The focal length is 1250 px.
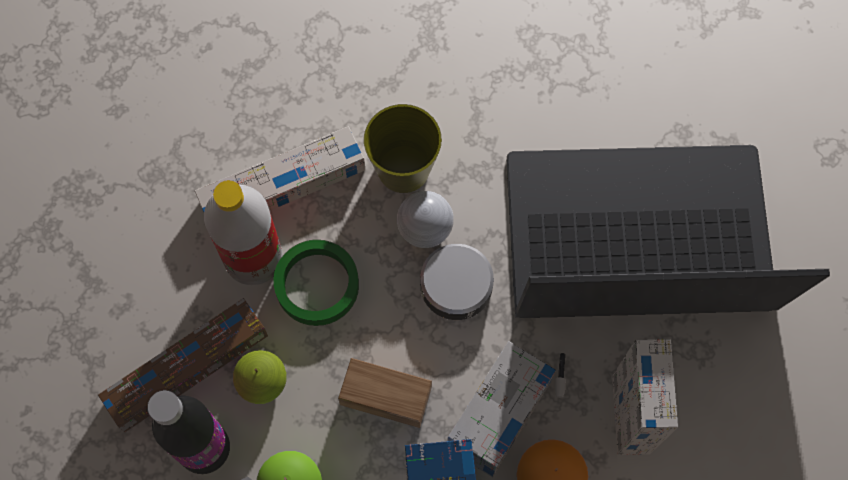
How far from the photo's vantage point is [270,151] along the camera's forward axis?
1524 millimetres

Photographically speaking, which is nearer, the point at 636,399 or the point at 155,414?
the point at 155,414

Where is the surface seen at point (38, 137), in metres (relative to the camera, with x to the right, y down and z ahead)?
(-0.473, -0.126, 1.529)

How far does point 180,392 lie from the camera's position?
1.416 meters

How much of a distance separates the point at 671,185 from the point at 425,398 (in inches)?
15.66

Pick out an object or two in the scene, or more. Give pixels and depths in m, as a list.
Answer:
- box (502, 406): 1.345 m

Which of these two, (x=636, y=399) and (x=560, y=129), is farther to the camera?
(x=560, y=129)

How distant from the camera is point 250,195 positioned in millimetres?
1325

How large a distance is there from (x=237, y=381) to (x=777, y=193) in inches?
26.79

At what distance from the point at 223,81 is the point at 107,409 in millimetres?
434

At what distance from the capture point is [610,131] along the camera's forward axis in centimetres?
153.4

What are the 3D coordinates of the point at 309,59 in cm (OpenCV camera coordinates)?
(-14.4, -22.6, 156.5)

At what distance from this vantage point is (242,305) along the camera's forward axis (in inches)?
55.94

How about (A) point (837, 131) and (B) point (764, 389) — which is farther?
(A) point (837, 131)

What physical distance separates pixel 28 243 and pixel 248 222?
1.087ft

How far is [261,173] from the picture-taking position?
1474mm

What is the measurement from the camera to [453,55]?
5.144ft

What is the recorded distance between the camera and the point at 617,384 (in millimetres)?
1396
